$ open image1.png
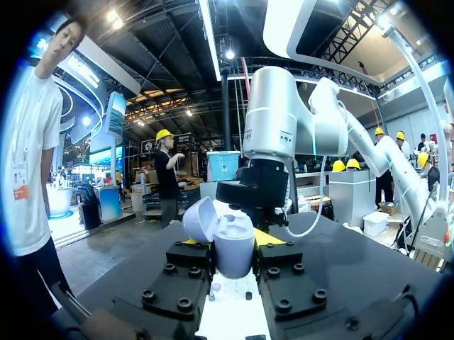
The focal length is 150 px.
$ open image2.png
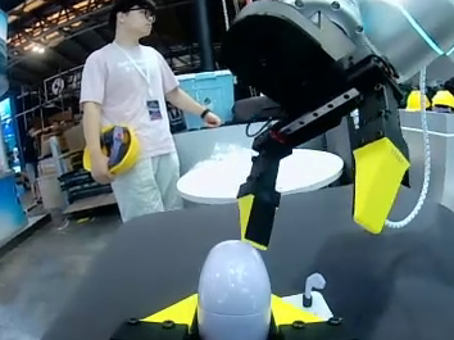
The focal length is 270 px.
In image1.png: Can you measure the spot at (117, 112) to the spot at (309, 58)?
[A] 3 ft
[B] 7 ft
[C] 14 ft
C
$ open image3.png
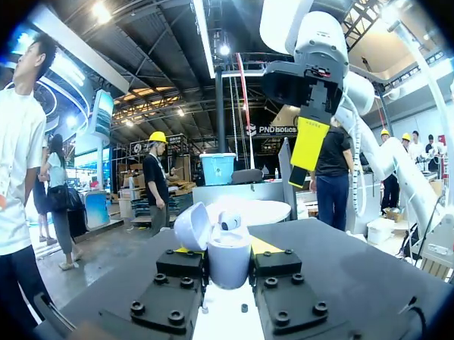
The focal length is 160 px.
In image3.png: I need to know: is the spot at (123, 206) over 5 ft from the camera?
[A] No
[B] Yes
B
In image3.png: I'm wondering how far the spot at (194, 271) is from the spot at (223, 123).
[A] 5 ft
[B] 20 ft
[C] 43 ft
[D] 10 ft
D
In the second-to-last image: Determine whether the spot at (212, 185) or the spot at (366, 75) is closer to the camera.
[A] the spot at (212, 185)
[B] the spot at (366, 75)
B
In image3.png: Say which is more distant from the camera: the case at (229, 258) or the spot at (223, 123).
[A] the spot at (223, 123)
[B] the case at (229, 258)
A
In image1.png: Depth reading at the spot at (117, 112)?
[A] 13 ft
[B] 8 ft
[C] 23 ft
B
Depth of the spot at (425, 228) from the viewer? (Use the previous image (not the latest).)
1 ft.
